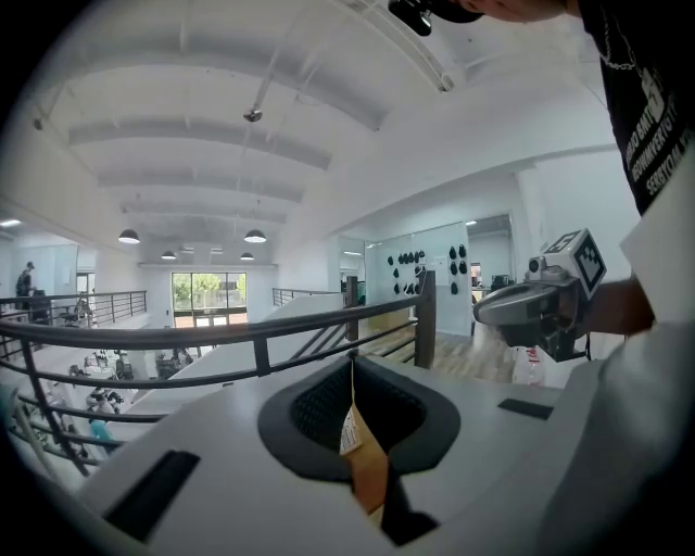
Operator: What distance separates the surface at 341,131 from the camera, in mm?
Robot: I'd estimate 2304 mm.
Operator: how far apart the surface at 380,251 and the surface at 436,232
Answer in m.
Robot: About 1.684 m.
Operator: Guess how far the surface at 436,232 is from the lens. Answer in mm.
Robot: It's about 3401 mm away.
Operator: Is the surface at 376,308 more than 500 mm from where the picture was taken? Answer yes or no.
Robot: yes
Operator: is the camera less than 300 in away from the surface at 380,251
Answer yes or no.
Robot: yes
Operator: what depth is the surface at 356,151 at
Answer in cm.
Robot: Somewhere near 248.4 cm.
